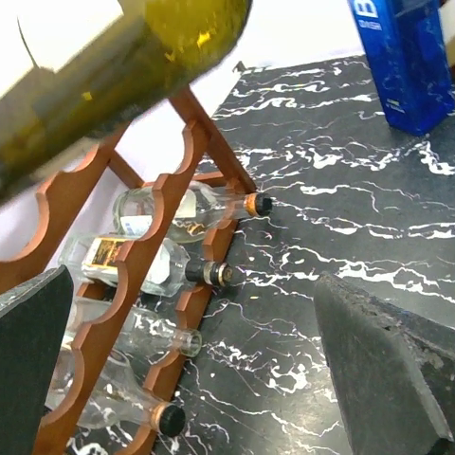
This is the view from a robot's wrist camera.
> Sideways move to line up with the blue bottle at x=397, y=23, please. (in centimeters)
Probably 20.8 centimeters right.
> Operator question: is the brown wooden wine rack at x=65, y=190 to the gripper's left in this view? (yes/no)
yes
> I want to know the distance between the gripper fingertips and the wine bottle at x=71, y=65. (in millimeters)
Close to 99 millimeters.
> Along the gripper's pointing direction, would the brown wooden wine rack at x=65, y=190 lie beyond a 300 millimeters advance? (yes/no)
no
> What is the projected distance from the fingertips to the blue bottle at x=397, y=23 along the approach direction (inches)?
Estimated 13.6 inches.
